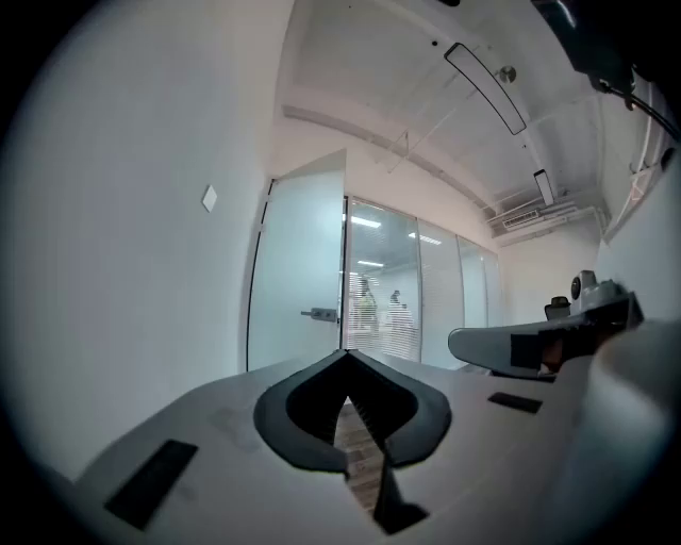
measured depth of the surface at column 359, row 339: 5.3 feet
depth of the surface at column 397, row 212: 7.0 feet
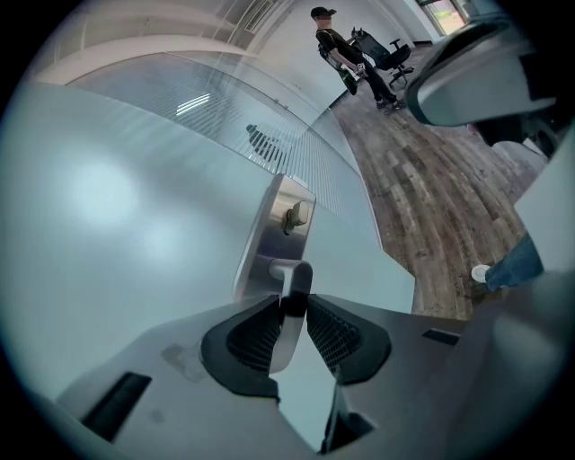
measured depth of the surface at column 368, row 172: 4.3 feet
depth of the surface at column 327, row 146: 3.6 feet
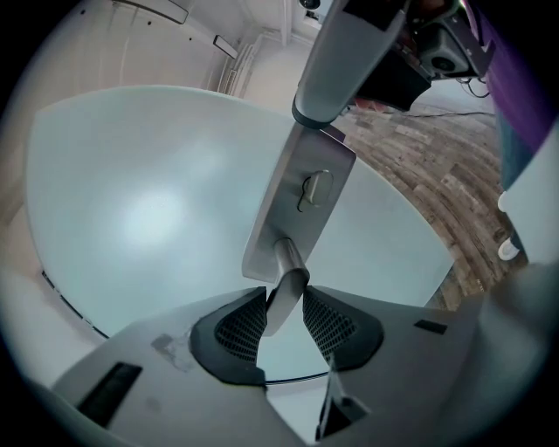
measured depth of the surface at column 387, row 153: 3.5 feet
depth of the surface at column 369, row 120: 4.5 feet
